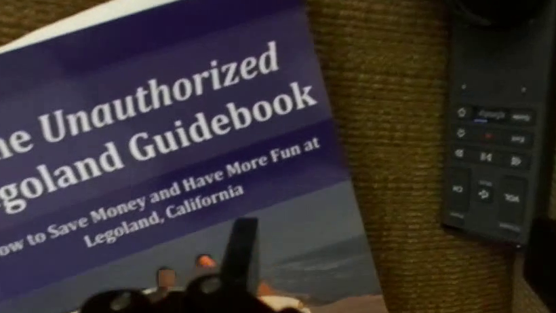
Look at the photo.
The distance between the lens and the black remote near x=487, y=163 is 21 centimeters.
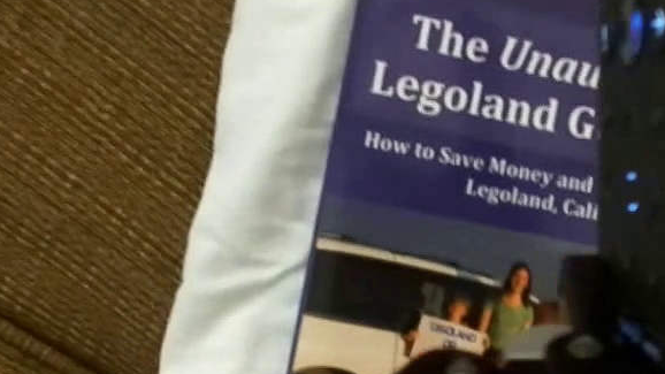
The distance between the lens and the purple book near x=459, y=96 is 27 centimeters.
